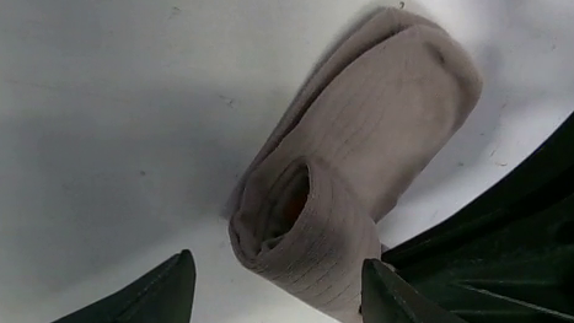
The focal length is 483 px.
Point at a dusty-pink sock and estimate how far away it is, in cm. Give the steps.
Position in the image: (353, 175)
Edge pixels: (284, 290), (420, 16)
Size in the image = √((420 − 284)² + (290 − 16)²) = 306 px
True size ≈ 11.6 cm
Depth = focal length × true size ÷ size in the image = 483 × 11.6 ÷ 306 = 18.3 cm
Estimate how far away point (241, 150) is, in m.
0.165
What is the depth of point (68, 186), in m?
0.136
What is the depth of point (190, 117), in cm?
14.8
